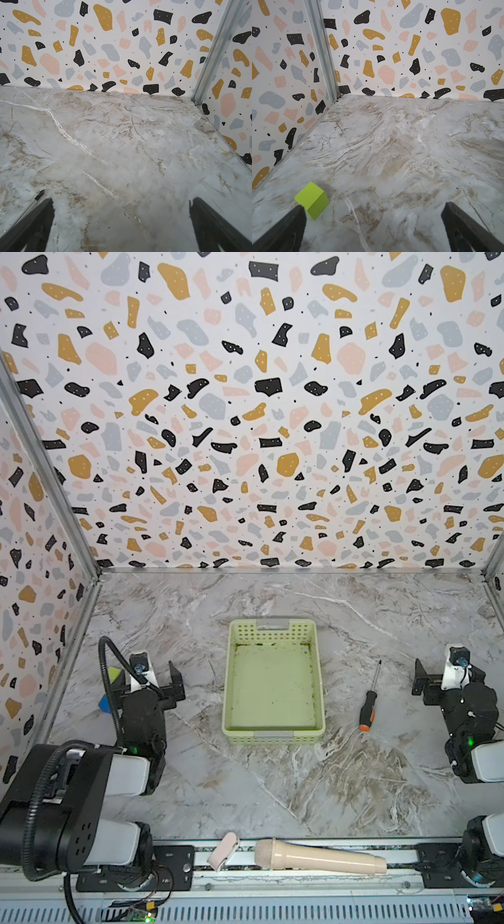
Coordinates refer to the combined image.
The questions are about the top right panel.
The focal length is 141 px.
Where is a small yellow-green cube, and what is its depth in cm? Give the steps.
Pixel: (312, 199)
Edge pixels: (302, 189), (323, 210)
Size in pixels = √((323 - 302)² + (210 - 189)²) = 30 px
Actual size ≈ 4.0 cm
Distance from the camera = focal length × actual size / size in pixels = 141 × 4.0 / 30 = 18.8 cm
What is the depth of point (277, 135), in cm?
34.6
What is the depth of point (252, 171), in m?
0.296
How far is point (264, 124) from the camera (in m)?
0.314
